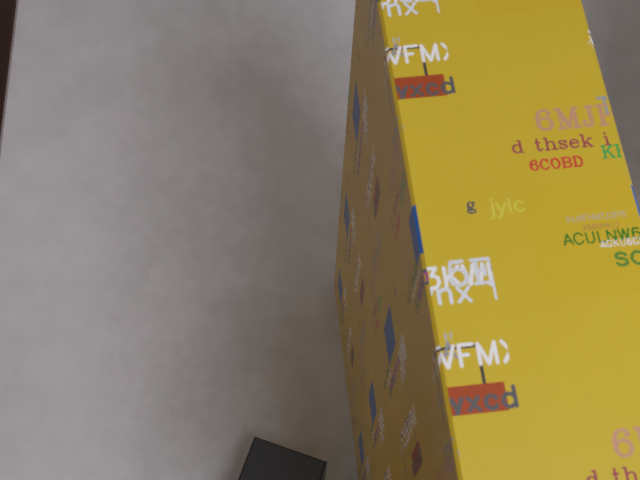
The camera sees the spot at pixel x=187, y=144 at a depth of 55.0 centimeters.
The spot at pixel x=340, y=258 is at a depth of 45.3 centimeters.
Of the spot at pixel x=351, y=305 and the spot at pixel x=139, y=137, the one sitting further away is the spot at pixel x=139, y=137.
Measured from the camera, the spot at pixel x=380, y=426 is 34.6 centimeters away.
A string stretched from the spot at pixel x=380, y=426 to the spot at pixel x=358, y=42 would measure 13.7 centimeters.
